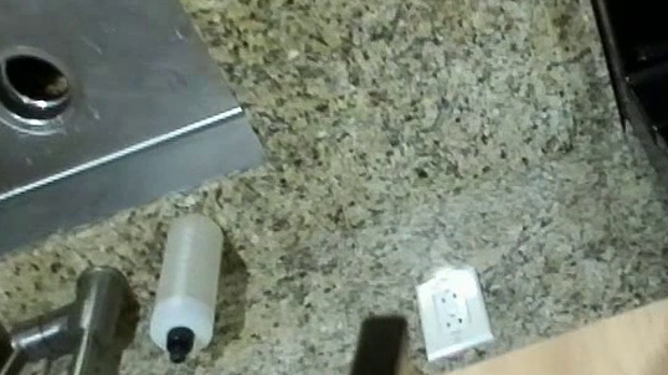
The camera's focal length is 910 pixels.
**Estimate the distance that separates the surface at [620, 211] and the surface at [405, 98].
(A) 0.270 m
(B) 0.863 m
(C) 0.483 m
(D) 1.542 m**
(A)

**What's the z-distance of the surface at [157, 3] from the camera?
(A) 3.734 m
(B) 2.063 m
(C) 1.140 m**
(C)

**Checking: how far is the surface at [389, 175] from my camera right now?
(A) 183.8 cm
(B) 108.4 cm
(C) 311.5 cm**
(B)

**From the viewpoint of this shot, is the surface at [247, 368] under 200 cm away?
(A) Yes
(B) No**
(A)

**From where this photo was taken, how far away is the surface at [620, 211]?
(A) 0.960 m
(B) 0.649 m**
(A)

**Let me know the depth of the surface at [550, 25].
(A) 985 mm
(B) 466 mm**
(A)

